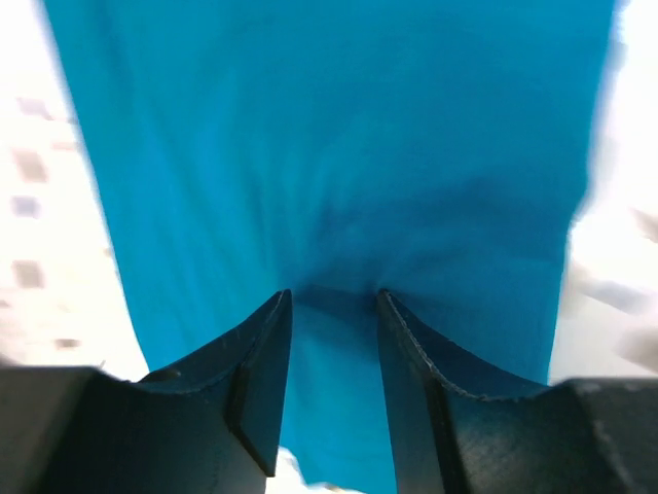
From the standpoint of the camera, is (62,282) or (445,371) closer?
(445,371)

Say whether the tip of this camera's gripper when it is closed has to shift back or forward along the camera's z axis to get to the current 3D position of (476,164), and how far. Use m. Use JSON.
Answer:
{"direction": "back", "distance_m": 0.025}

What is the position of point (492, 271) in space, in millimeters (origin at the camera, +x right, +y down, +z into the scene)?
(52, 6, 136)

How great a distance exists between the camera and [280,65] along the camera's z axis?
0.426 feet

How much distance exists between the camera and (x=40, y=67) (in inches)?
6.85

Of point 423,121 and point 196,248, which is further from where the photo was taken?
point 196,248

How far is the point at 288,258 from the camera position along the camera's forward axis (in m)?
0.156

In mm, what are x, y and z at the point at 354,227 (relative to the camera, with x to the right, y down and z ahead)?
(6, -9, 143)

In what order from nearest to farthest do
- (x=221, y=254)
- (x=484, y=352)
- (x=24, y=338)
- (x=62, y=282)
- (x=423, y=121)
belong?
(x=423, y=121)
(x=484, y=352)
(x=221, y=254)
(x=62, y=282)
(x=24, y=338)

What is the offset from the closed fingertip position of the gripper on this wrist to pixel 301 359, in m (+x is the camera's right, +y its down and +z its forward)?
(-0.014, 0.028, 0.025)

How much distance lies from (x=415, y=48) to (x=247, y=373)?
9.9 centimetres

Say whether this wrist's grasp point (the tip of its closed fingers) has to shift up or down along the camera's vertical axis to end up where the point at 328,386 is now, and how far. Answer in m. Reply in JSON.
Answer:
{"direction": "down", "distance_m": 0.040}

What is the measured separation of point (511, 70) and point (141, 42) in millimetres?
125

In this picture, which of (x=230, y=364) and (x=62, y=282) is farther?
(x=62, y=282)

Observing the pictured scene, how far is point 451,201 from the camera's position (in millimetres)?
131

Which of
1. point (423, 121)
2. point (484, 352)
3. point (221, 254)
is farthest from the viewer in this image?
point (221, 254)

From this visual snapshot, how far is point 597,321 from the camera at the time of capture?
0.126 meters

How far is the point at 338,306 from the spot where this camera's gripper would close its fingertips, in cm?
0.9

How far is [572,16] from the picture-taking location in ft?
0.328

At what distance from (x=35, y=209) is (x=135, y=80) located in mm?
113

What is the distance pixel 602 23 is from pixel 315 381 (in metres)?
0.156

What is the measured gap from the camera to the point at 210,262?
0.564 feet

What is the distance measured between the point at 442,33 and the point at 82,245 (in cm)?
19.7

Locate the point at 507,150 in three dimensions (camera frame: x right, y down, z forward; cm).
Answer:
(5.1, -3.1, 12.0)

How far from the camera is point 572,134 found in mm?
112

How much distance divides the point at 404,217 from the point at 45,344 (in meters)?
0.257

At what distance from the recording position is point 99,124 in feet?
0.552
